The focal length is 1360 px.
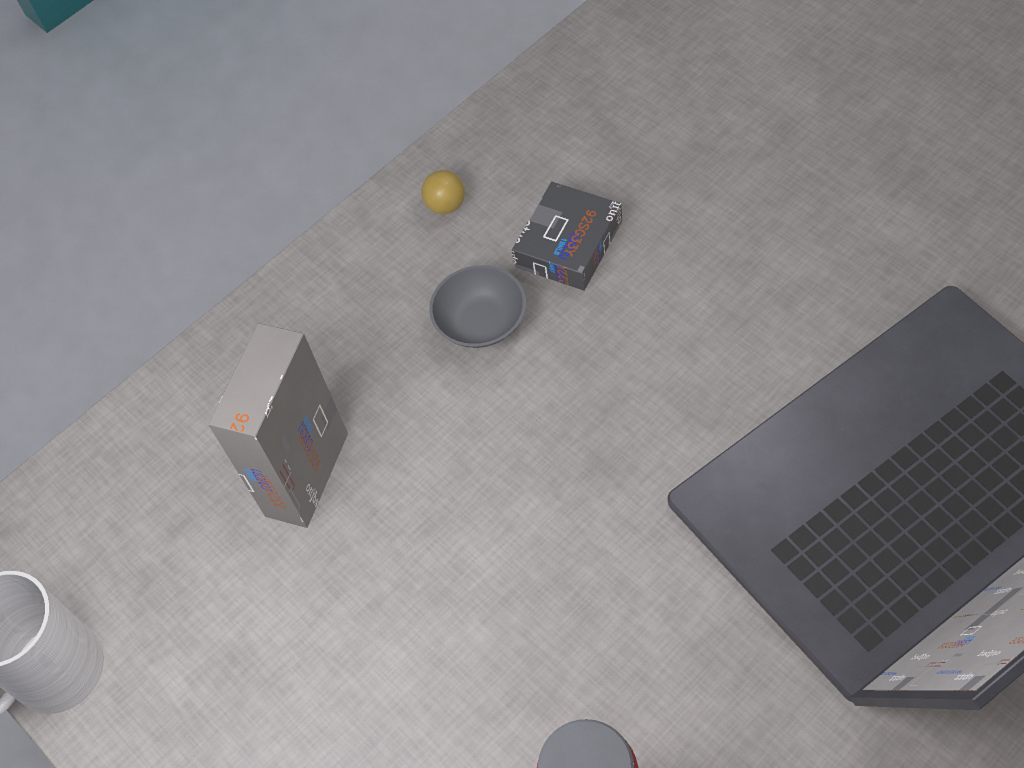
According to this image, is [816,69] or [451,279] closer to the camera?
[451,279]

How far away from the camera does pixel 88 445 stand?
1.24 m

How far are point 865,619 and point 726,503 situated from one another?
0.478 feet

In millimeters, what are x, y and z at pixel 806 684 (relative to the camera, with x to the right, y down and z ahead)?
(229, 234, 1059)

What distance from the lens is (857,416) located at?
115.9 centimetres

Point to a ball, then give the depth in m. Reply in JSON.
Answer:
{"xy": [443, 192], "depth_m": 1.300}

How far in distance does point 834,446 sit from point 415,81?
4.666 feet

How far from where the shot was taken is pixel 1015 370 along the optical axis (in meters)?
1.17

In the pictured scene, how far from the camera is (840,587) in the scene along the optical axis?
1.08 m

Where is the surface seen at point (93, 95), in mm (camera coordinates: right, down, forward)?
(-750, -517, 2436)

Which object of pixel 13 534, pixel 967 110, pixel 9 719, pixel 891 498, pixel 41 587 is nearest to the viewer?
pixel 41 587

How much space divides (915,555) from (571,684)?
294mm

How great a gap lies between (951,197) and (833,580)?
416 millimetres

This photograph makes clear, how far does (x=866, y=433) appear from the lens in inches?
45.29

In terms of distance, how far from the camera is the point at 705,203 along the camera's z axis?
4.288 ft

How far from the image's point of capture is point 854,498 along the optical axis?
1.12 meters

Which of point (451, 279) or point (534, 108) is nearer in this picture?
point (451, 279)

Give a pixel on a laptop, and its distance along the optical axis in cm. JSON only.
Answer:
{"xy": [888, 513], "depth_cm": 111.1}

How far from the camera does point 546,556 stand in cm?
113.7
